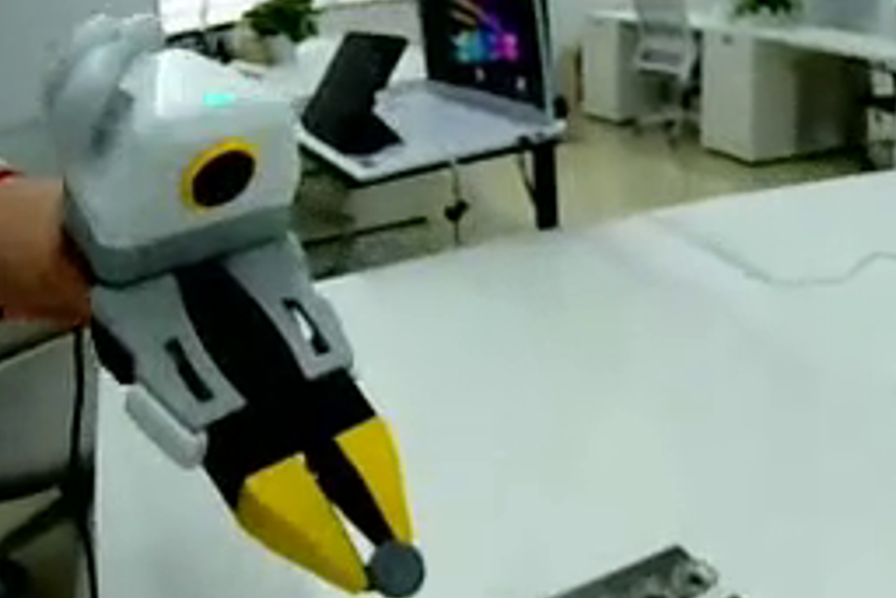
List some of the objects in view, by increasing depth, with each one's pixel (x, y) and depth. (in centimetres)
laptop: [341, 117], 85.4 cm
white cabinet: [750, 96], 337.2 cm
white cabinet: [610, 92], 428.8 cm

